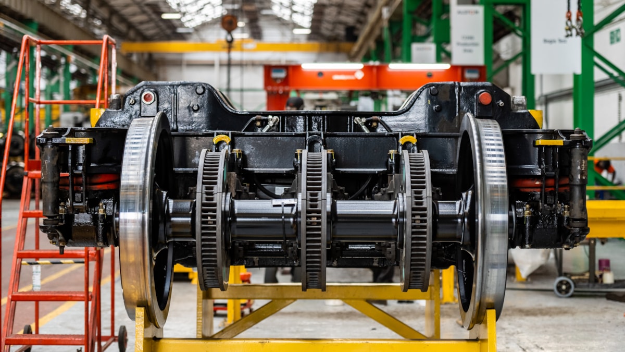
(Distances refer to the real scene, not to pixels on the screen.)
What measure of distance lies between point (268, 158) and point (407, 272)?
2.83 ft

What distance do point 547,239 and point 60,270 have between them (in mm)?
6736

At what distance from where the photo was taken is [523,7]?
10211 millimetres

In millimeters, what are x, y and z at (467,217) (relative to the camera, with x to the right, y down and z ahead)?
(596, 158, 2354)

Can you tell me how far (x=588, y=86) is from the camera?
8.29 m

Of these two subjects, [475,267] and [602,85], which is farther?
[602,85]

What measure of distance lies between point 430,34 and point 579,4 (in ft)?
32.5

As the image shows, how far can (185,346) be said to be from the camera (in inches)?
93.6

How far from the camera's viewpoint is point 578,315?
517 cm

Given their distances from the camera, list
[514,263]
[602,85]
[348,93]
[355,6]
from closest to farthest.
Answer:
1. [514,263]
2. [348,93]
3. [602,85]
4. [355,6]

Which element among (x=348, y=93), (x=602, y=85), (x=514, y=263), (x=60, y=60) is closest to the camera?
(x=514, y=263)

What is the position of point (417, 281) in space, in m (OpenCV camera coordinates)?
(0.41, 0.41, 2.40)

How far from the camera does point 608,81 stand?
1206 cm

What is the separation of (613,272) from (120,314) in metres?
5.26

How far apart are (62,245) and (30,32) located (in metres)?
14.4

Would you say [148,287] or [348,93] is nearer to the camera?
[148,287]

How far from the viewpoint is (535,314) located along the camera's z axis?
17.2ft

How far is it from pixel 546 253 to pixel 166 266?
15.0 ft

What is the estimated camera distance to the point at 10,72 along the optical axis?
13562mm

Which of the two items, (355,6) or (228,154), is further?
(355,6)

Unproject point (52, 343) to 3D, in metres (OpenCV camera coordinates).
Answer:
(-1.44, 0.93, 3.38)

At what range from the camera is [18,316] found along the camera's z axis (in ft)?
17.2

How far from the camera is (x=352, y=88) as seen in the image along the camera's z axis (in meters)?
8.25
